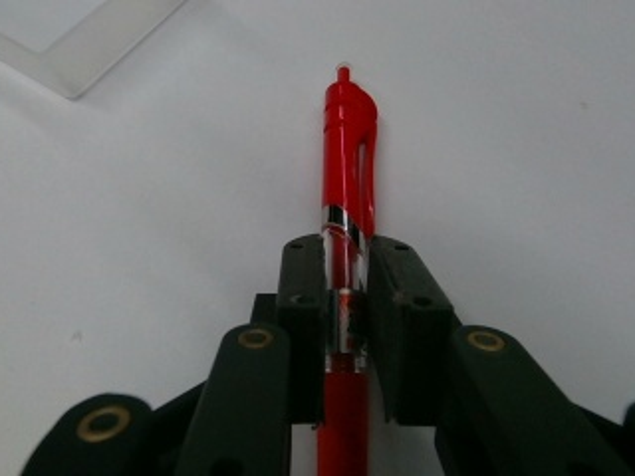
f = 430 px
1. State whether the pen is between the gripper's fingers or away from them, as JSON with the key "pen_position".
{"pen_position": "between the fingers"}
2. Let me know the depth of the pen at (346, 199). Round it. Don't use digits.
ten centimetres
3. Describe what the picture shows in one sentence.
A black two-fingered gripper is positioned around a red and silver pen on a white surface, with part of a translucent object in the top left corner.
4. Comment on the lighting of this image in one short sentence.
The lighting is rather dim and soft, making the white surface look greyish.
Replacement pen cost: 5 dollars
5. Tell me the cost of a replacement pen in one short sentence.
A replacement pen costs 5 dollars.
